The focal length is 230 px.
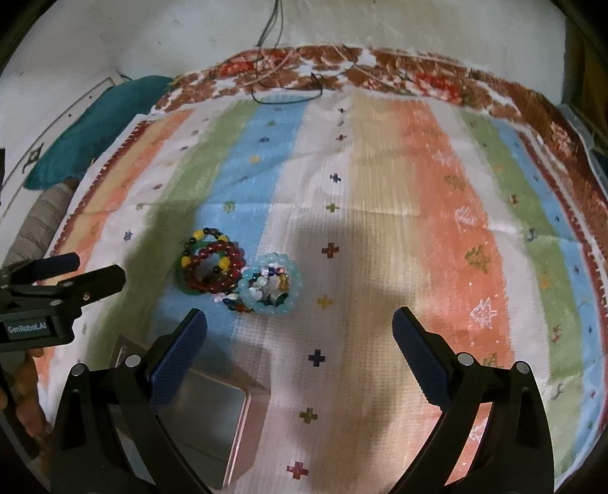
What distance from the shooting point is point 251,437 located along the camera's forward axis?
0.139 m

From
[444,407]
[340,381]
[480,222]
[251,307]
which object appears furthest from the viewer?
[480,222]

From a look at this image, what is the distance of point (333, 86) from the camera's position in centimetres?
52.2

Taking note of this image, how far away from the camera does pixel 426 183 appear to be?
0.992 ft

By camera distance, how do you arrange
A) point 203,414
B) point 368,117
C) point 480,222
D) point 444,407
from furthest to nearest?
point 368,117 > point 480,222 > point 203,414 > point 444,407

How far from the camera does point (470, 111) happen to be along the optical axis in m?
0.433

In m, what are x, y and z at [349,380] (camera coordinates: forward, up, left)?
(0.185, -0.120, -0.041)

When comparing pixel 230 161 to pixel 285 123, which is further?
pixel 285 123

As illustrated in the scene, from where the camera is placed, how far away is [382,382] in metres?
0.180

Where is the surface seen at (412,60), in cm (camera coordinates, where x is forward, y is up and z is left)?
(51.6, 61.3, -35.4)

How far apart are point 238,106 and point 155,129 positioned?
0.274 meters

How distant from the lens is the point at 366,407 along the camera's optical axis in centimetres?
16.9

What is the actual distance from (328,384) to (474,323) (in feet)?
0.557

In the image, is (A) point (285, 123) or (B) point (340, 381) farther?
(A) point (285, 123)

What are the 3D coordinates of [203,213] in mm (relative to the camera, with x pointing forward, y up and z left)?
(318, 51, 146)

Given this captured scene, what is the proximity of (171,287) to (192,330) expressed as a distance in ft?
0.660

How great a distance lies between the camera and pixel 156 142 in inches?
18.95

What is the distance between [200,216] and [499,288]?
41.6cm

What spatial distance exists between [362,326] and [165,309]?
225 millimetres

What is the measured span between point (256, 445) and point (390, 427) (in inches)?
4.79

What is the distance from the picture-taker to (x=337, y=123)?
1.330ft

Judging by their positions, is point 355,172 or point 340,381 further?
point 355,172

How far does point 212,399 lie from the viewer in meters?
0.131
